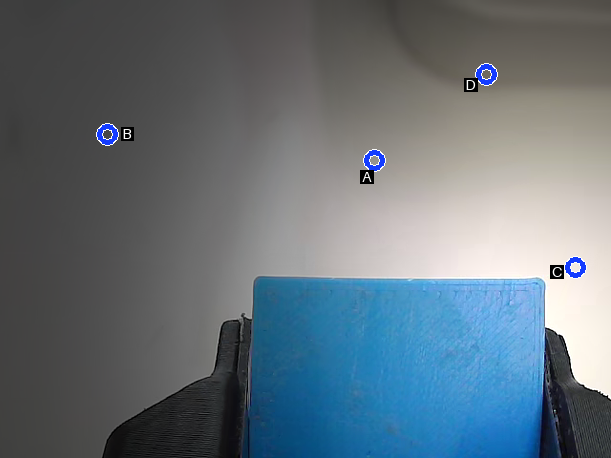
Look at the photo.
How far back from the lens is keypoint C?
~28.9 centimetres
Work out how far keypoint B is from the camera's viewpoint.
~30.1 centimetres
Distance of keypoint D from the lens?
~31.4 centimetres
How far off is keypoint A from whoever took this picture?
~30.0 centimetres
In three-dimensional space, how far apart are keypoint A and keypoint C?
~10.8 centimetres
